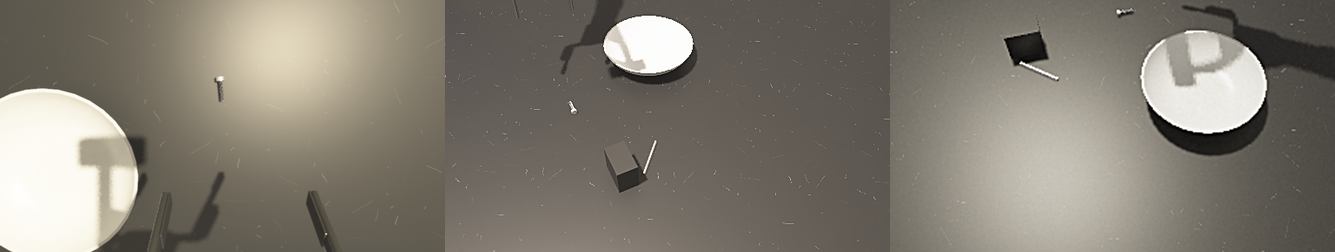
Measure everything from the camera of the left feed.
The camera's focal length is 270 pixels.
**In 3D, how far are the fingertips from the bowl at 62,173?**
23.6 centimetres

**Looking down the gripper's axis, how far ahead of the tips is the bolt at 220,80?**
16.5 centimetres

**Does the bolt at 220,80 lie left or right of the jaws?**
left

